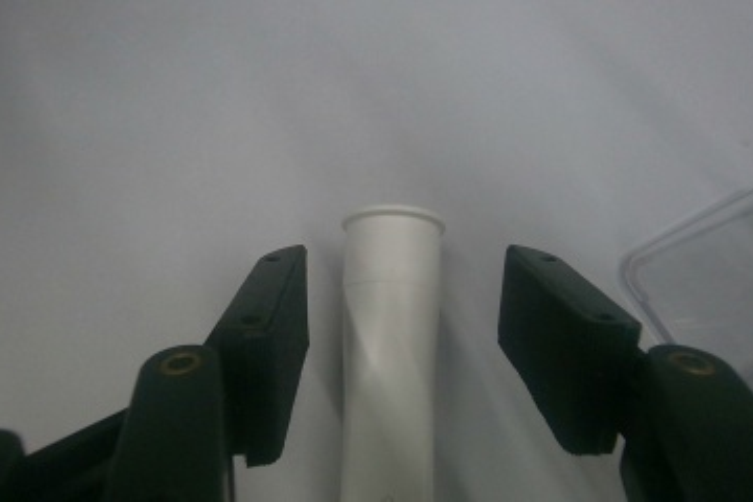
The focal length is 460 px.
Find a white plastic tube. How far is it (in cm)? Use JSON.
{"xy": [394, 233], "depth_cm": 10.6}
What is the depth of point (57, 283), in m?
0.12
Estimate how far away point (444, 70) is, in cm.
15.1
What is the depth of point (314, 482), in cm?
11.1
